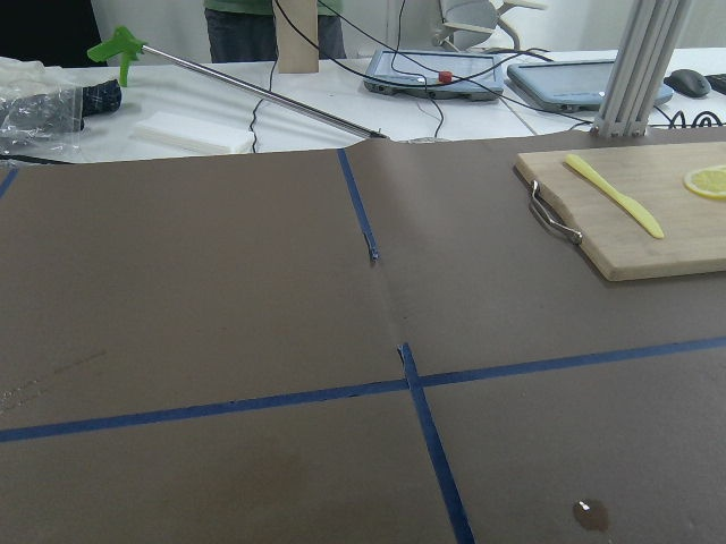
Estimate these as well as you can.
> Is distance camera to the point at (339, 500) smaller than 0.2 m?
no
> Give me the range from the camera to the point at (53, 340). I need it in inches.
16.9 in
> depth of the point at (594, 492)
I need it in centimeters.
33.7 cm
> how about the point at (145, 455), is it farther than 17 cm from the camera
yes
